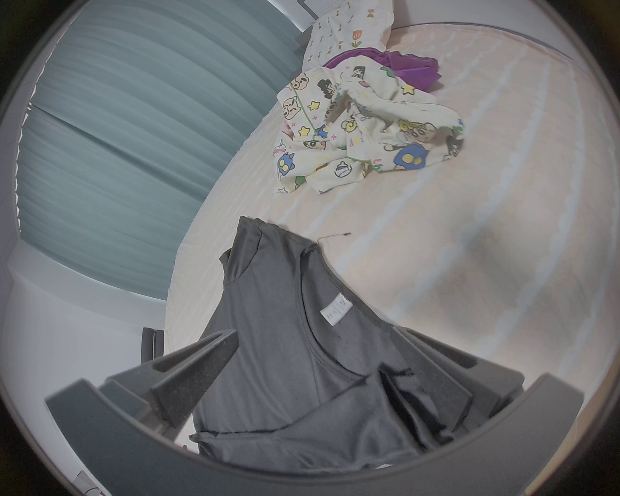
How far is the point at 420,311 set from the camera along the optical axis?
4.94 inches

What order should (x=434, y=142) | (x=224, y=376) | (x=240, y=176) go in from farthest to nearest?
1. (x=240, y=176)
2. (x=224, y=376)
3. (x=434, y=142)

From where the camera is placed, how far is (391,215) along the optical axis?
0.568 feet

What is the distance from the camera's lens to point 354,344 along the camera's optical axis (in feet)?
0.496

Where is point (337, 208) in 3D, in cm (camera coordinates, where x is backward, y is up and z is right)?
(-22.6, 5.5, 3.9)

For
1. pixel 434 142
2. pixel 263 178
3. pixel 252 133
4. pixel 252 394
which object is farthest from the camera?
pixel 252 133

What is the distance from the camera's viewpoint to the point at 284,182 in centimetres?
28.3

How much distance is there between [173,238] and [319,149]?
188.1 centimetres

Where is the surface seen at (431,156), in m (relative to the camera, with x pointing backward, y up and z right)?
(-0.155, 0.108, 0.144)

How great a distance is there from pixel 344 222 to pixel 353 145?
0.339 ft

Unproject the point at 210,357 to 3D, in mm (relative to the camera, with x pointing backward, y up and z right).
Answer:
(-61, -50, -45)

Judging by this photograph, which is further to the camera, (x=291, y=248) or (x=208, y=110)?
(x=208, y=110)

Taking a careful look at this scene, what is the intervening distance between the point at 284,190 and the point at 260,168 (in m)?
0.236

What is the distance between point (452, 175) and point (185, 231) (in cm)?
194.9

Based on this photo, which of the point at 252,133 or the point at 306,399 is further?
the point at 252,133

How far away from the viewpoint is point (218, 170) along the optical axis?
1.239 meters

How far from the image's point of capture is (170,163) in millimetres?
1012

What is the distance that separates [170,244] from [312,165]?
1.948m

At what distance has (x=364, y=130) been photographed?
170 millimetres

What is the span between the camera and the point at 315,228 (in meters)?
0.242

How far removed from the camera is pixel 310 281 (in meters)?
0.207

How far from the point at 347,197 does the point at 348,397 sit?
235mm
